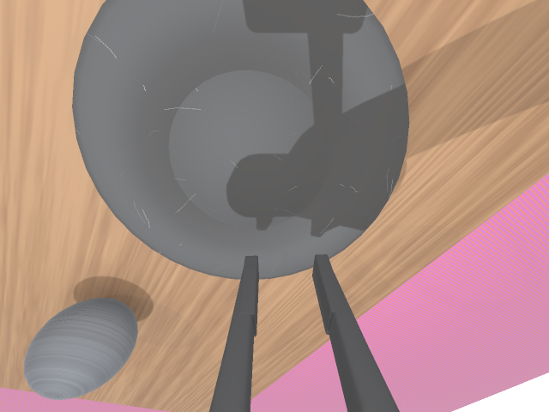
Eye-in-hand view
> depth of the plate at (241, 127)
I need it in centimetres. Number only.
12.0
> For this image, determine the depth of the ball at (81, 348). I need it in centimetres. Number only.
14.3
> Which is nearer to the camera, would you say: pixel (455, 125) or pixel (71, 275)?
pixel (455, 125)
> Please report the distance between the lens and pixel (122, 69). I need it in centimetres. Number only.
9.5
> What's the depth to pixel (407, 354) (centimetres)? Number only.
213.6
> Distance of pixel (408, 39) relative to the ball at (81, 348) (centimetres)? Number only.
27.4
> I need to know which of pixel (165, 308) and pixel (263, 6) is farther from the camera.
pixel (165, 308)
> Estimate the camera's range to pixel (408, 39). I need it in centimetres. Number only.
10.7
